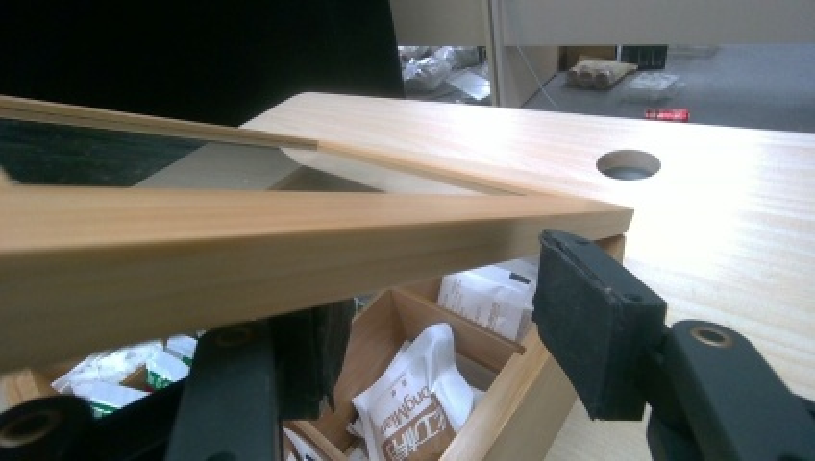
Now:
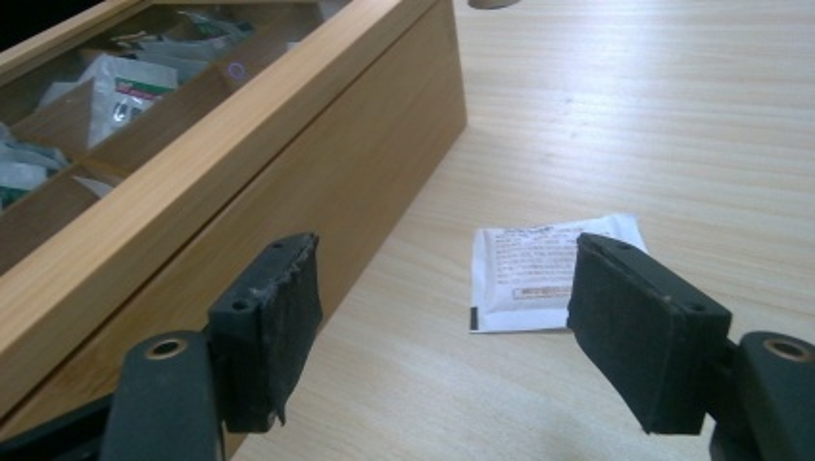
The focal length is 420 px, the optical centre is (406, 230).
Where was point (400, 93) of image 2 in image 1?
hidden
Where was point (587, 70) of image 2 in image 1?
[743, 285]
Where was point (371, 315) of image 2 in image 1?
out of view
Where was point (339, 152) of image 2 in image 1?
[520, 431]
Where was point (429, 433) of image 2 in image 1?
out of view
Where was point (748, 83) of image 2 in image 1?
out of view
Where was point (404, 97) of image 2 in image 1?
hidden
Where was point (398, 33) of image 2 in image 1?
hidden
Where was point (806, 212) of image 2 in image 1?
out of view
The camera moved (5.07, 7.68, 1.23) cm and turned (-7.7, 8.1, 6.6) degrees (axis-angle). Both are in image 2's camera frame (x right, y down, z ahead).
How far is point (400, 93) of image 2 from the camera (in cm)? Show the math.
Match in image 1: hidden, so can't triangulate
Depth by eye ≈ 17.7 cm
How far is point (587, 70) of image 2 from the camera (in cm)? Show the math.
Match in image 1: (743, 285)
Lens distortion: small
With the camera's turn undone = (743, 285) rotated by (7.7, -8.1, -6.6) degrees = (655, 194)
Parallax in y = 194 − 70 = 124 px
Pixels from centre = 194 − 230 = -36 px
Depth = (focal length × move down − pixels from centre × move ahead) / parallax = (420 × 7.68 − (-36) × 1.23) / 124 = (3225.6 − (-44.28)) / 124 = 3269.88 / 124 = 26.4 cm
